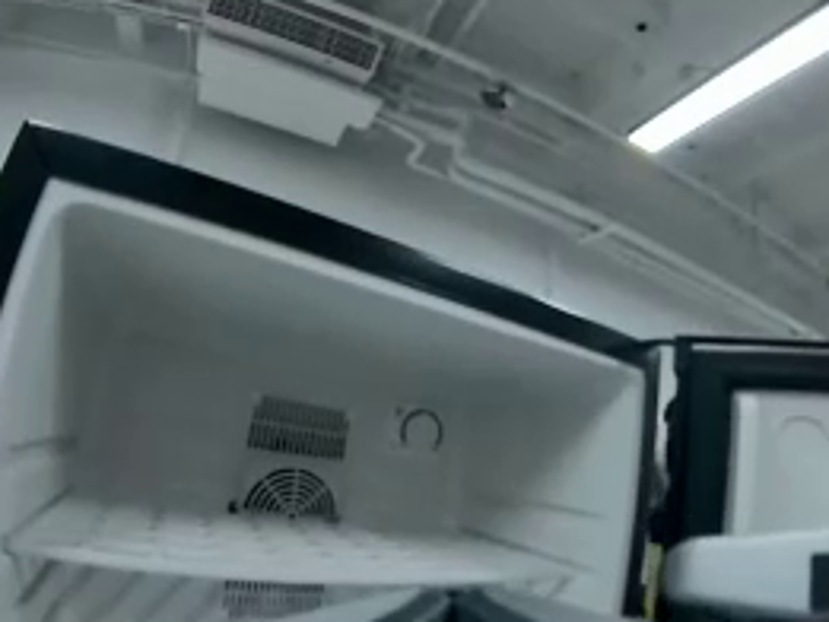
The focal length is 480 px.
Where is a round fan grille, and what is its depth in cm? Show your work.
Pixel: (290, 493)
Endpoints: (251, 487), (333, 496)
Size in the image = √((333 − 251)² + (496 − 487)²) = 82 px
Real size ≈ 7.3 cm
Distance from the camera = focal length × real size ÷ size in the image = 480 × 7.3 ÷ 82 = 42.7 cm
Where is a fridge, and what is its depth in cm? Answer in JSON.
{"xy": [211, 407], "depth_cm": 38.0}
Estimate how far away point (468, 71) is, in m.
2.589
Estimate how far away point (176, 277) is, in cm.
24.5
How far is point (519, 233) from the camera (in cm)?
333.0
